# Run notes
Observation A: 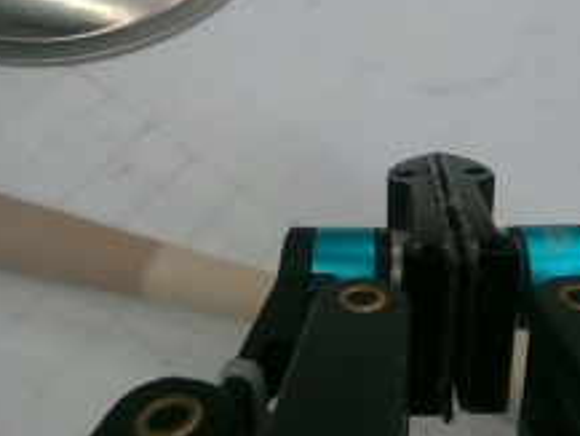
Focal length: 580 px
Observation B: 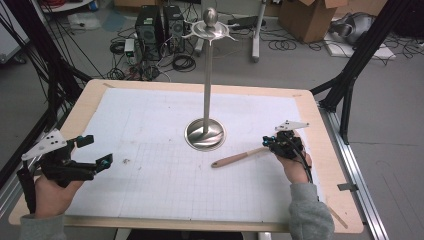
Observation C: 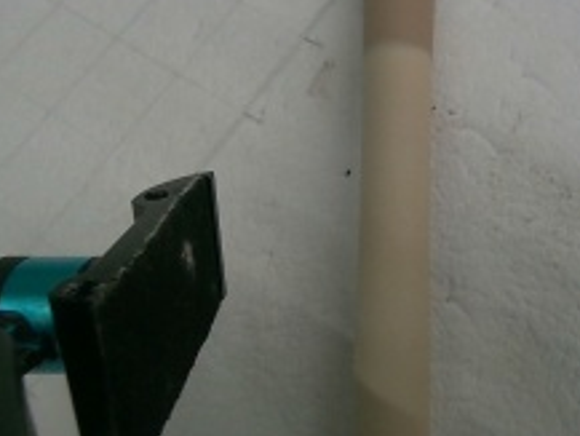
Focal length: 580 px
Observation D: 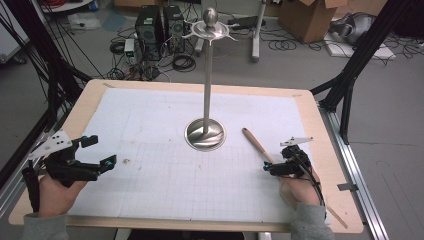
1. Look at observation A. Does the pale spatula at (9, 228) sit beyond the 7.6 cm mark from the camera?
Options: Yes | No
Yes
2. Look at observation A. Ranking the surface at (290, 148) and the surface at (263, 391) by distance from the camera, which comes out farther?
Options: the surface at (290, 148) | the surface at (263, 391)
the surface at (290, 148)
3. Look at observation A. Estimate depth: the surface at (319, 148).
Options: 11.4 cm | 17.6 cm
17.6 cm
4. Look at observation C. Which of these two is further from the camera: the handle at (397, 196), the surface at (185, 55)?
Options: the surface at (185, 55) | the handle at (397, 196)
the surface at (185, 55)
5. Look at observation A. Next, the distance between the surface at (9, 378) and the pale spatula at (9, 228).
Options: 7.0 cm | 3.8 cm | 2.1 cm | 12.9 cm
3.8 cm
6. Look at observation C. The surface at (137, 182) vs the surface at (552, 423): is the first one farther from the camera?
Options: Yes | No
Yes
